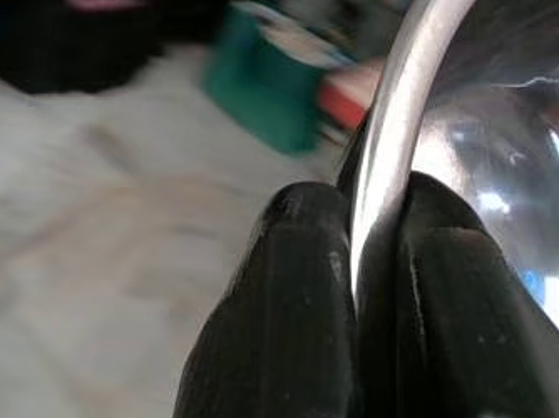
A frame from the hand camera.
- I'm trying to figure out how much farther back the point at (466, 109) is than the point at (390, 99). Any idea?
- 2.7 inches.
- Estimate how far from the lens the point at (380, 208) is.
- 3.3 inches.
- Please determine how far apart the point at (390, 249) and the point at (425, 330) are.
- 0.7 inches.
